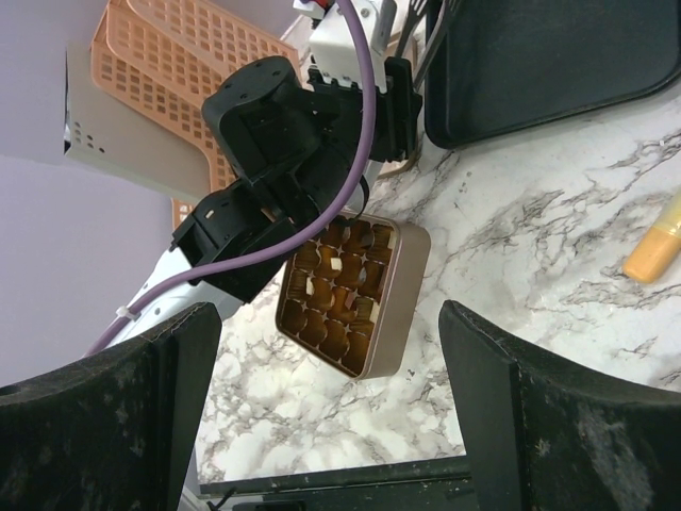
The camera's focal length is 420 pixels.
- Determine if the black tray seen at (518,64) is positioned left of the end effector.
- no
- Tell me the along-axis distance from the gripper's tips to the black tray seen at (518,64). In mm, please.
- about 340 mm
